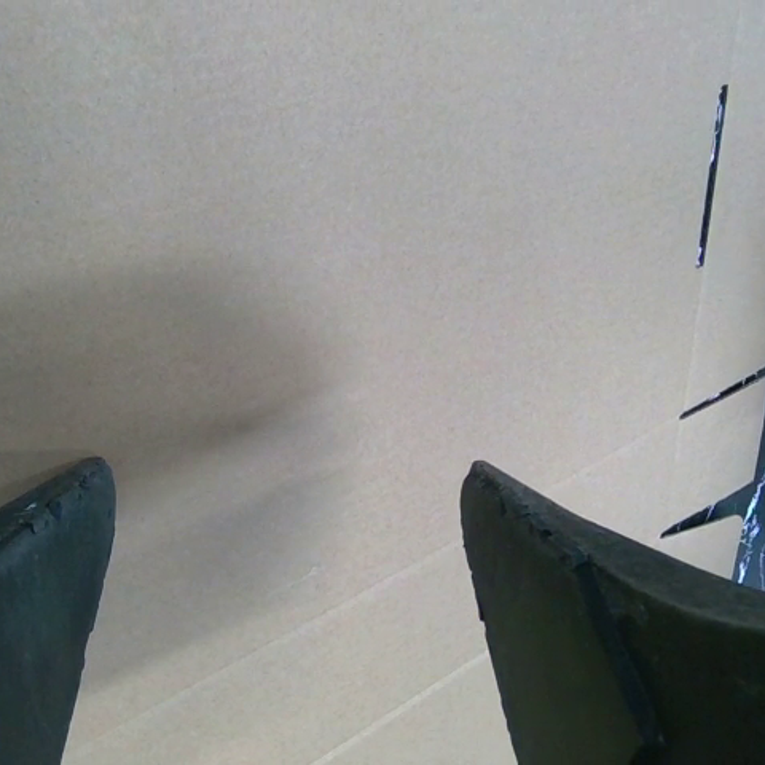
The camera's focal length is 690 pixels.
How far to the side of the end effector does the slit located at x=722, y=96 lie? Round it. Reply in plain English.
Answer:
Roughly 0.14 m right for the slit located at x=722, y=96.
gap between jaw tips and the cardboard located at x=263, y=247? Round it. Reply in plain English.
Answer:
It measures 0.05 m.
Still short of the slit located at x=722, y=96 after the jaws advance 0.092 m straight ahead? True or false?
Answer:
true
